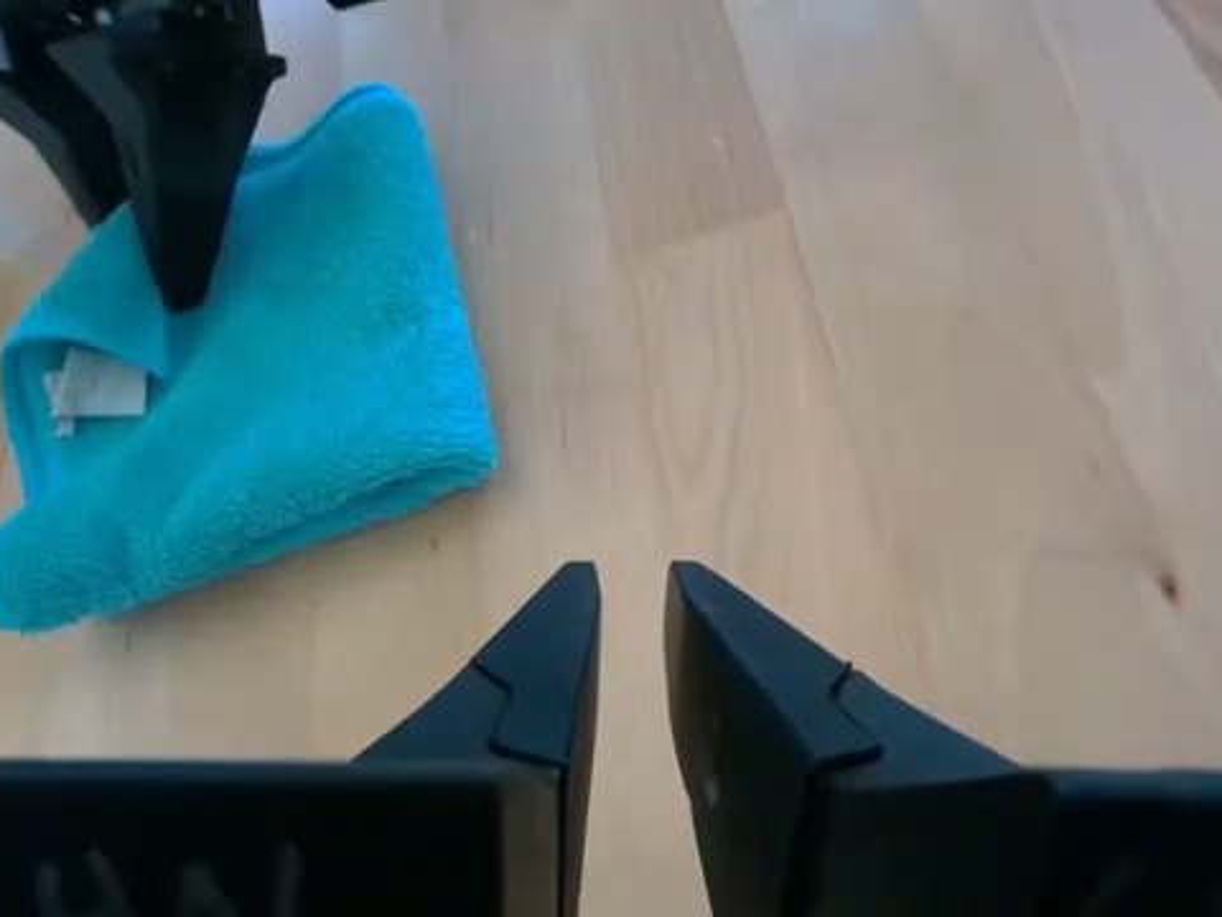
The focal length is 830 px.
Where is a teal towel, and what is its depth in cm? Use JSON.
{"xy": [309, 431], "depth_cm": 21.7}
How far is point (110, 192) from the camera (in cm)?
25.0
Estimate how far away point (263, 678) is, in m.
0.216
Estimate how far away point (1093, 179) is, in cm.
18.6
